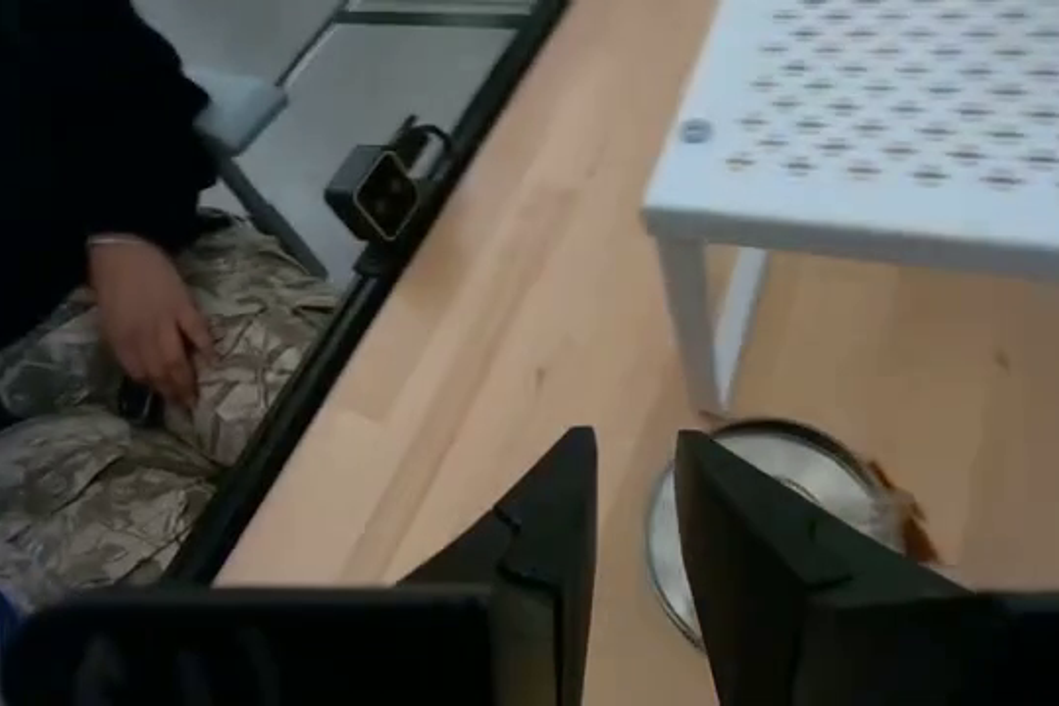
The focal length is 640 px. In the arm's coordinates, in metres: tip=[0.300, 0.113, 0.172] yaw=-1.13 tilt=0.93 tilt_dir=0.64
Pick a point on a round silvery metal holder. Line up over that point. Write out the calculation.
Round silvery metal holder: at (787, 450)
Spot straight below the gripper: (724, 623)
Offset right in the picture ≈ 0.031 m
Offset up in the picture ≈ 0.040 m
Picture right, in the arm's axes = (cos(yaw), sin(yaw)) = (cos(-1.13), sin(-1.13)) = (0.427, -0.904)
Picture up, in the arm's axes = (-sin(yaw), cos(yaw)) = (0.904, 0.427)
Move = offset right × picture right + offset up × picture up = 0.031 × (0.427, -0.904) + 0.040 × (0.904, 0.427) = (0.049, -0.011) m
New position = tip + move = (0.300, 0.113) + (0.049, -0.011) = (0.349, 0.102) m
Distance to move = √(0.049² + (-0.011)²) = 0.050 m
Already lined up (within 0.02 m)? 0.050 ≥ 0.02, so no
